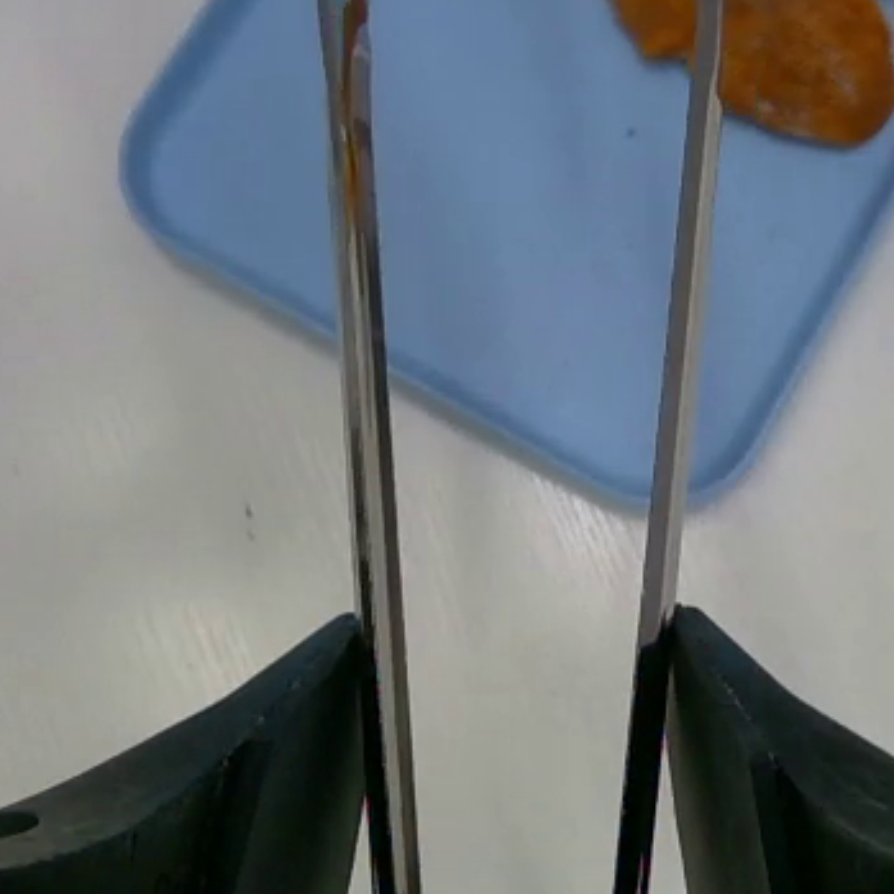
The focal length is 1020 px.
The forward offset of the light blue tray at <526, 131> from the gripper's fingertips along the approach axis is 21.2cm.
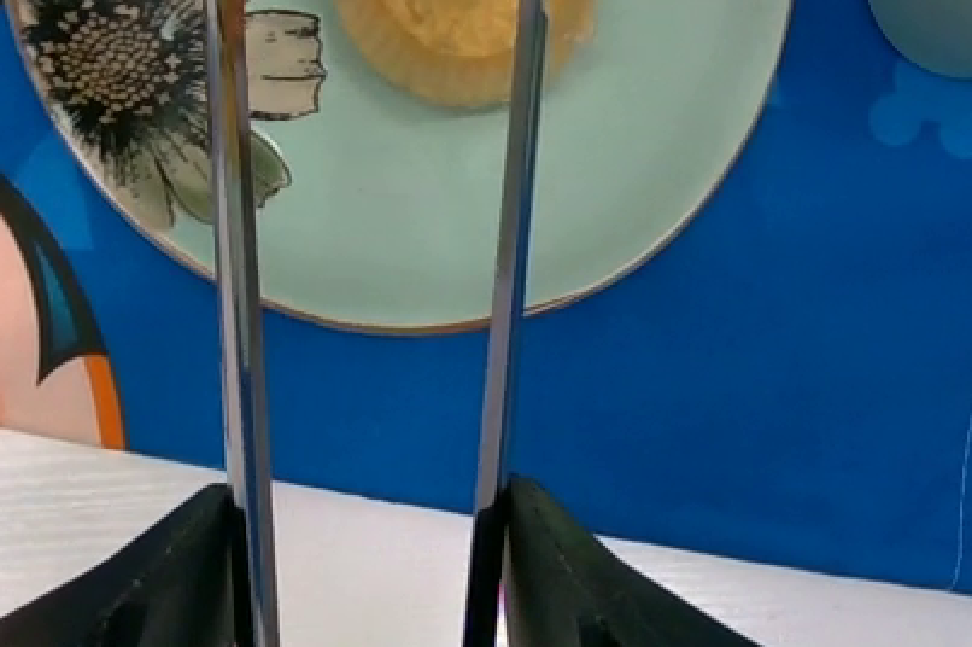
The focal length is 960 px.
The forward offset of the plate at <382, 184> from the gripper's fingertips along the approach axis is 11.9cm.
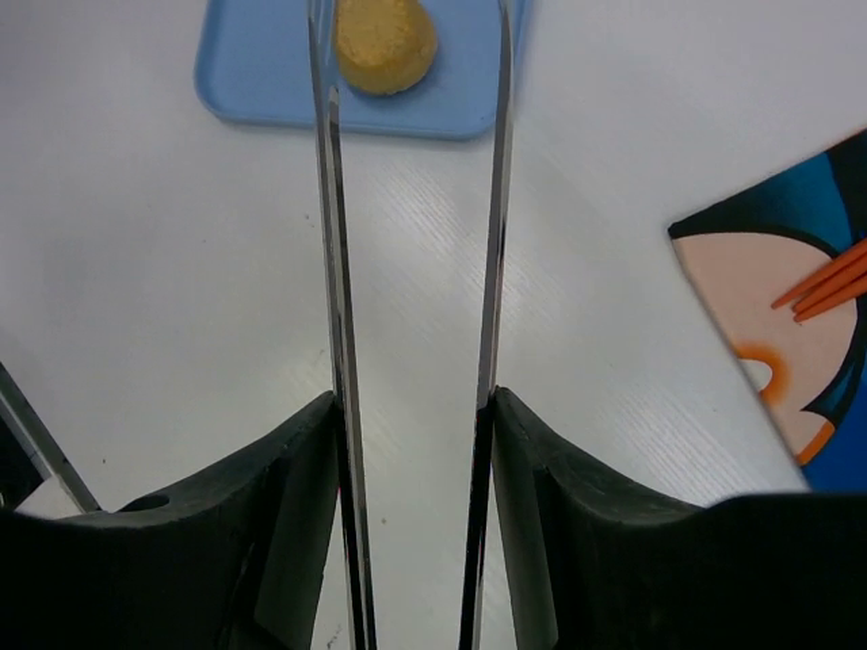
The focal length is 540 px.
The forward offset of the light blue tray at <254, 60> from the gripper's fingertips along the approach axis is 29.8cm.
